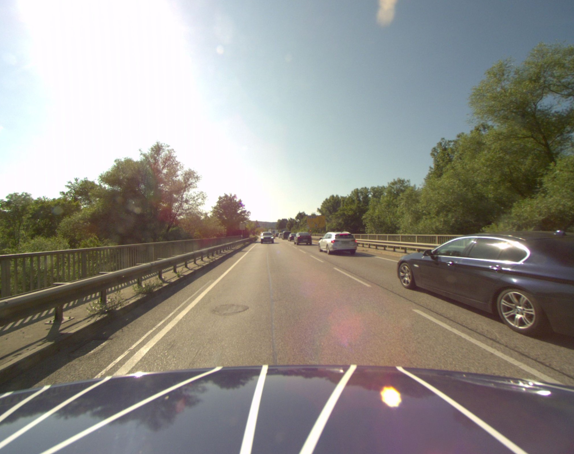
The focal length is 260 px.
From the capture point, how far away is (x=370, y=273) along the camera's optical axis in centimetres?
1046

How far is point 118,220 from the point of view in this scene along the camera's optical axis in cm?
2722

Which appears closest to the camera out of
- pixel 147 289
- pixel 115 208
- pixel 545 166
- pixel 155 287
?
pixel 147 289

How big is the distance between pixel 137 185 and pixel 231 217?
2387 centimetres

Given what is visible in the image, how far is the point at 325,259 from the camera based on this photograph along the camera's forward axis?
619 inches

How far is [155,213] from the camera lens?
27.8 m

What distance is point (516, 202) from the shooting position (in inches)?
753

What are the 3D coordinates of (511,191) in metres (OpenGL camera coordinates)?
(16.22, 2.53, -20.69)

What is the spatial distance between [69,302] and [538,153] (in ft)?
101

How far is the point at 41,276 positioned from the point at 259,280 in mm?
5778

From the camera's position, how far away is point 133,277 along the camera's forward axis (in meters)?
5.51

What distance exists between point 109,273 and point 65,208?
169 ft

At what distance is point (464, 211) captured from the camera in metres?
19.2

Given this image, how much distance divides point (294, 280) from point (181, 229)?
2611 cm

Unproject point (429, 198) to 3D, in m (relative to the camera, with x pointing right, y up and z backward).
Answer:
(11.71, 2.37, -23.04)

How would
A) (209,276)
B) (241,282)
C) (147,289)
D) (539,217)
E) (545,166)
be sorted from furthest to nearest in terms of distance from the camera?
(545,166) > (539,217) > (209,276) > (241,282) > (147,289)

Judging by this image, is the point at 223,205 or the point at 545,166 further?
the point at 223,205

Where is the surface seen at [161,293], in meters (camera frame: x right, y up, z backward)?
(-3.36, -1.76, -6.61)

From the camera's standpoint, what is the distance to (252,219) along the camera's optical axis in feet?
179

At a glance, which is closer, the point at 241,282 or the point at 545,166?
the point at 241,282

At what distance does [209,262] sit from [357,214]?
40941 millimetres

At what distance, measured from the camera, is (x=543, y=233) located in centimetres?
1590

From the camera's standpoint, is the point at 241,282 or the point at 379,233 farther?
the point at 379,233
